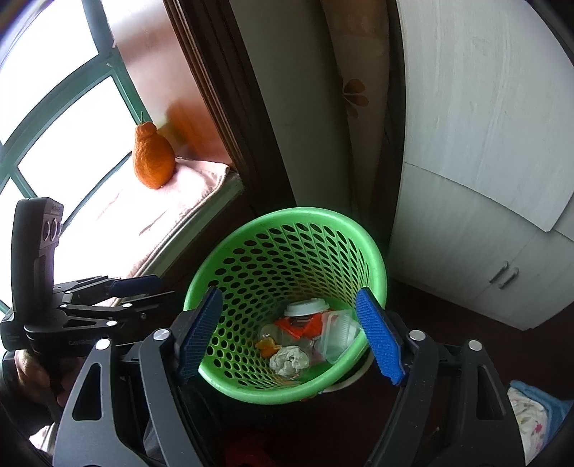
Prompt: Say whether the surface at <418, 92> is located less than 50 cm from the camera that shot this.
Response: Yes

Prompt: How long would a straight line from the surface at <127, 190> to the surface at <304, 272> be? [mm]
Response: 529

